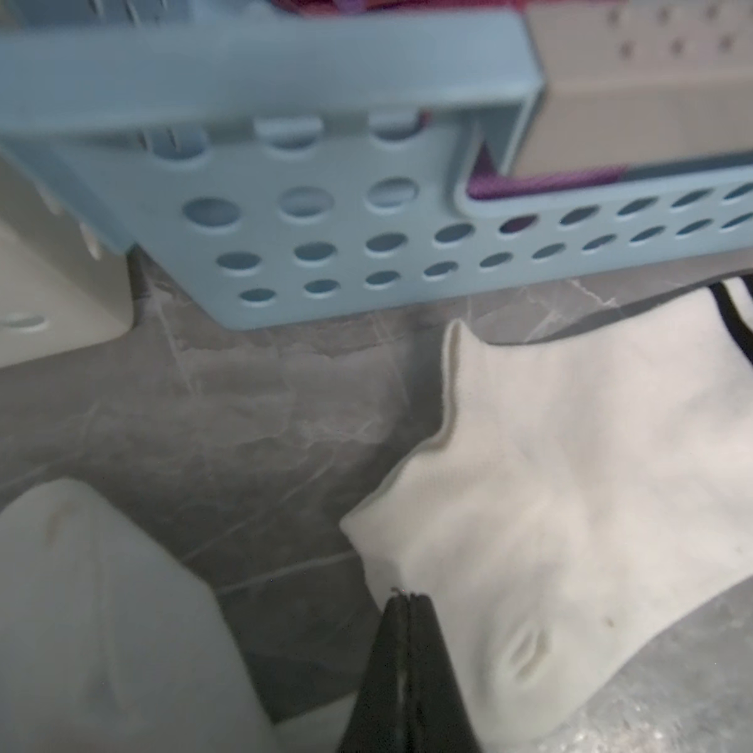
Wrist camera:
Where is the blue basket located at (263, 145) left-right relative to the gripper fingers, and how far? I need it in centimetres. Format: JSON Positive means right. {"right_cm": -2.1}
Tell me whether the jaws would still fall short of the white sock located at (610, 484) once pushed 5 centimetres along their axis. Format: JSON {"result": false}
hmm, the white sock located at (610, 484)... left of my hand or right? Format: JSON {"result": "right"}
